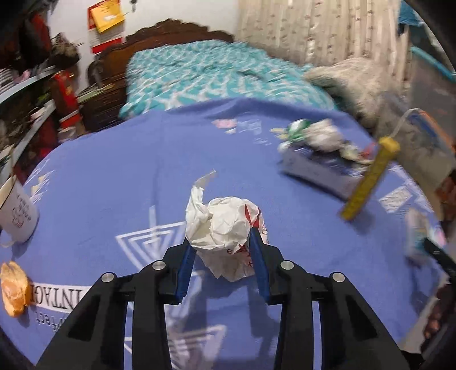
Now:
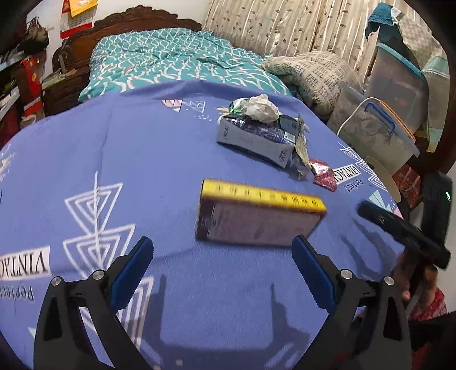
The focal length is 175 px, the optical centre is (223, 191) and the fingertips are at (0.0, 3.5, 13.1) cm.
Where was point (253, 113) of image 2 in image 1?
[320, 144]
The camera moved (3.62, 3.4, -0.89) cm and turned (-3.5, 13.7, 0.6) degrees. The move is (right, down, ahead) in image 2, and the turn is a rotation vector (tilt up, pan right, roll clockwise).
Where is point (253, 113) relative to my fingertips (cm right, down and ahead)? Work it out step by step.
Match in image 1: (320, 144)
Lens distortion: noticeable, but triangulation still works here
Without the rotation = (320, 144) rotated by (3.5, -13.7, -0.6) degrees = (272, 137)
Disparity in y = 137 - 113 = 24 px
Pixels from centre = 137 - 191 = -54 px
Depth = (focal length * move down - pixels from centre * move ahead) / disparity = (175 * 3.4 - (-54) * (-0.89)) / 24 = (595 - 48.06) / 24 = 546.94 / 24 = 22.8 cm
Right of the camera ~ 4.2 cm
Down from the camera ~ -11.0 cm
Offset = (right, down, depth) - fingertips = (4.2, -11.0, 22.8) - (0.0, 3.5, 13.1) = (4.2, -14.5, 9.7) cm
If I closed now, would that point be between the fingertips? no
